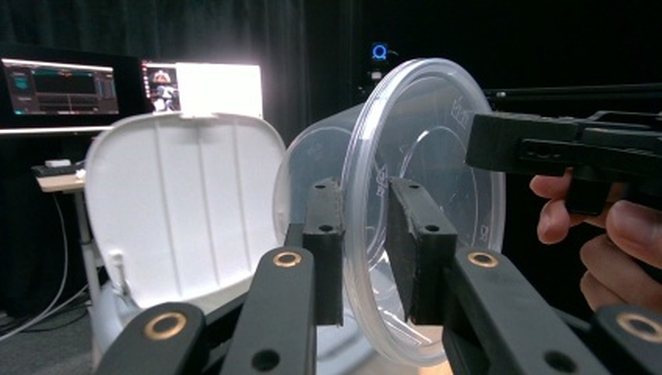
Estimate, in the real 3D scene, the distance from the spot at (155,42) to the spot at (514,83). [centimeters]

180.1 centimeters

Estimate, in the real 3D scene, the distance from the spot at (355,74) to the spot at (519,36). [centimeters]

68.9 centimeters

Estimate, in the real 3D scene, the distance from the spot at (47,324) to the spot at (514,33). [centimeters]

229.1 centimeters

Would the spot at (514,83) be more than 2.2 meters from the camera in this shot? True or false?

false

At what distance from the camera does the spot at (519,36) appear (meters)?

1.093 meters

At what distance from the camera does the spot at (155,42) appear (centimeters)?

185.7 centimeters

